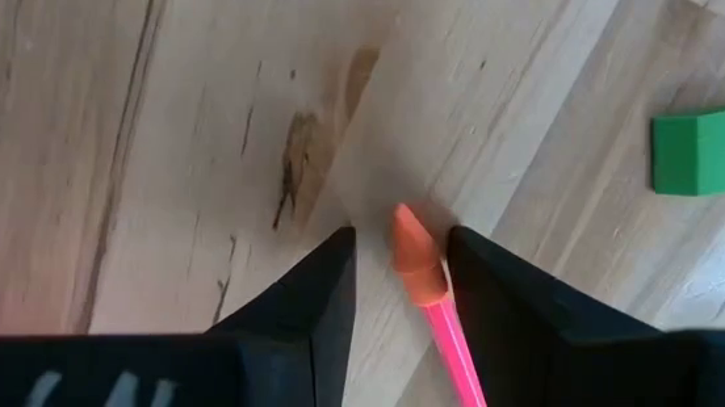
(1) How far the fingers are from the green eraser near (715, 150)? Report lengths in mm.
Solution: 72 millimeters.
